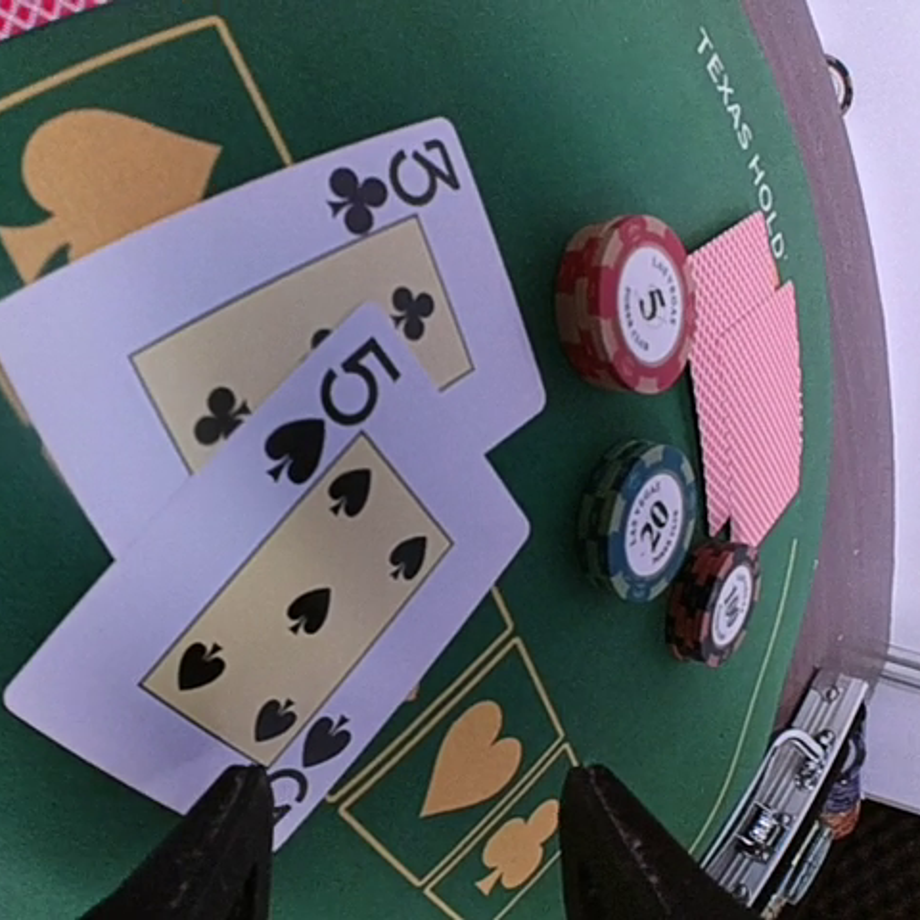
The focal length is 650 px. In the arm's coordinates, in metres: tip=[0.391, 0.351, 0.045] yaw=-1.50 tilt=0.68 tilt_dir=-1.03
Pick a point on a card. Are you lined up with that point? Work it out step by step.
Card: at (173, 330)
Spot straight below the gripper: (330, 732)
Gap right in the image ≈ -0.024 m
Gap up in the image ≈ 0.073 m
Image right, in the arm's axes = (cos(yaw), sin(yaw)) = (cos(-1.50), sin(-1.50)) = (0.071, -0.997)
Image up, in the arm's axes = (-sin(yaw), cos(yaw)) = (0.997, 0.071)
Move = gap right × image right + gap up × image up = -0.024 × (0.071, -0.997) + 0.073 × (0.997, 0.071) = (0.071, 0.029) m
New position = tip + move = (0.391, 0.351) + (0.071, 0.029) = (0.462, 0.380) m
Length of the move = √(0.071² + 0.029²) = 0.077 m
Lined up (within 0.02 m)? 0.077 ≥ 0.02, so no
